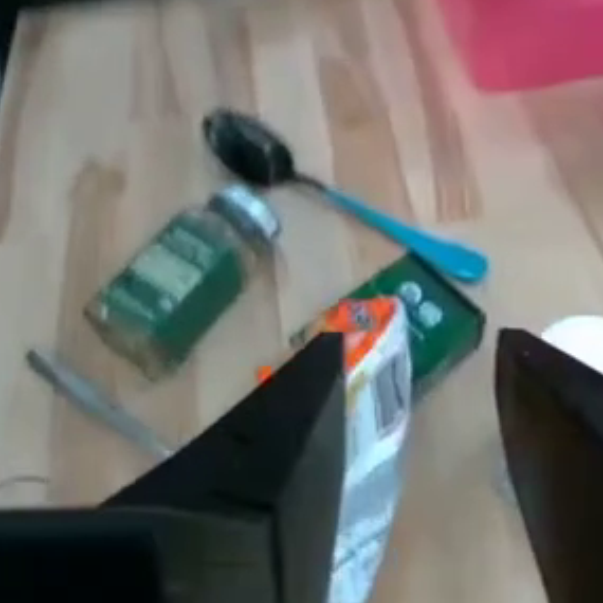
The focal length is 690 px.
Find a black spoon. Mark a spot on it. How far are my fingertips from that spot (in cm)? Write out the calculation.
Where the fingertips would meet: at (437, 369), depth ≈ 10.9 cm
Black spoon: at (248, 147), depth ≈ 42.4 cm
Ahead = object depth - fingertip depth = 42.4 - 10.9 = 31.5 cm
Right of the fingertips ≈ -8.5 cm
Down from the fingertips ≈ -8.3 cm
Straight-line distance = √(ahead² + right² + down²) = √(31.5² + (-8.5)² + (-8.3)²) = 33.7 cm
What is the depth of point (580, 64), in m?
0.47
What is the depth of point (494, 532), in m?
0.31
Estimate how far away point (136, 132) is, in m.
0.47
